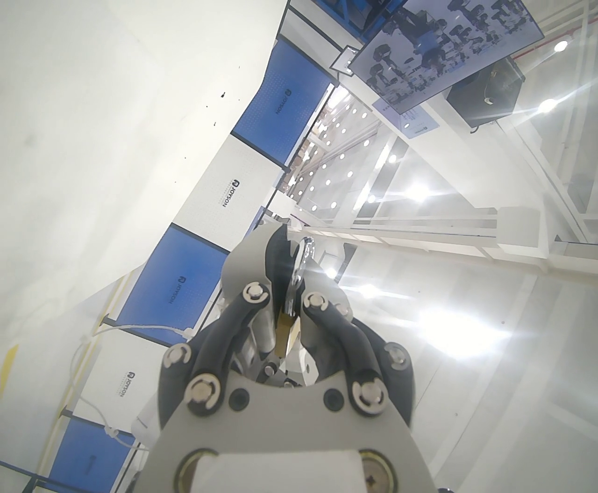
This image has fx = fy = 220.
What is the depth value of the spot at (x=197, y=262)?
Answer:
The depth is 118.4 in.
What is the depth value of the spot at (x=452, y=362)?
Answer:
The depth is 135.0 in.
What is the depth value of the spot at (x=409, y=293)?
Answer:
The depth is 177.8 in.
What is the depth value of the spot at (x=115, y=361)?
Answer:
The depth is 119.3 in.
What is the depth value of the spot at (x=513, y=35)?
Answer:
The depth is 43.1 in.
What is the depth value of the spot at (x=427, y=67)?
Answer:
The depth is 67.0 in.
